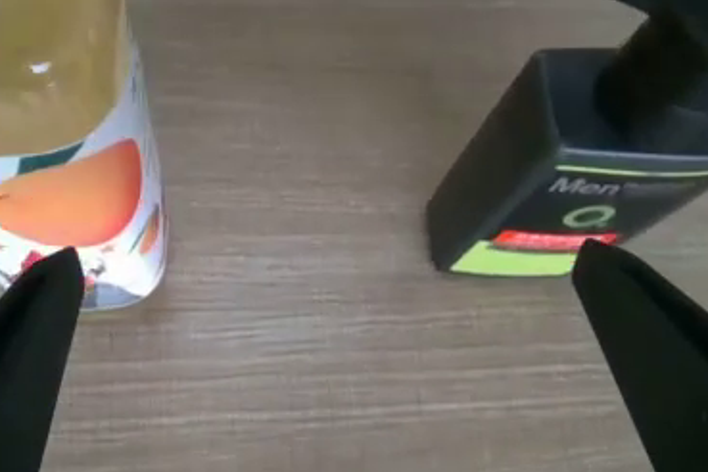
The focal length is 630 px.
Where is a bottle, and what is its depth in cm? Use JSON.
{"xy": [609, 139], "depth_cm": 16.4}
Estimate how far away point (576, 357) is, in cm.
25.2
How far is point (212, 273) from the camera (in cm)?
24.8
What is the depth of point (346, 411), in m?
0.236
